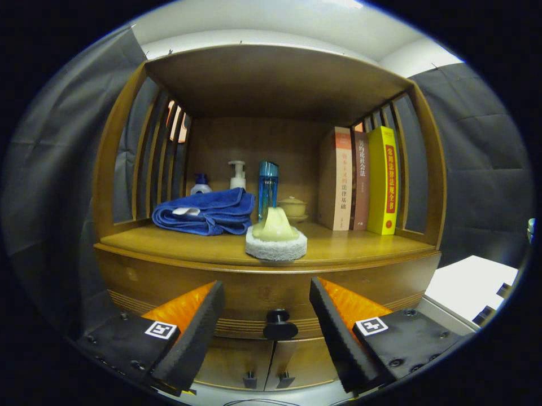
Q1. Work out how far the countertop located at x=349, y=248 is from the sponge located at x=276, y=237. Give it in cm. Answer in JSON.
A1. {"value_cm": 12.3}

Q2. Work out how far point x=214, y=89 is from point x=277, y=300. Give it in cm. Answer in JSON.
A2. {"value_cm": 51.1}

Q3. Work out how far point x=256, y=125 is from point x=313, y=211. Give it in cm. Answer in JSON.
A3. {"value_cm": 36.3}

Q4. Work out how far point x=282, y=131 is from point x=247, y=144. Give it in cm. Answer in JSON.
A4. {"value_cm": 12.4}

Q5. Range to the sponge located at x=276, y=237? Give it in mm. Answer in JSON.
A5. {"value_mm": 204}

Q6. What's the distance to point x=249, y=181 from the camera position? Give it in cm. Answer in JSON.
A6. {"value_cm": 55.1}

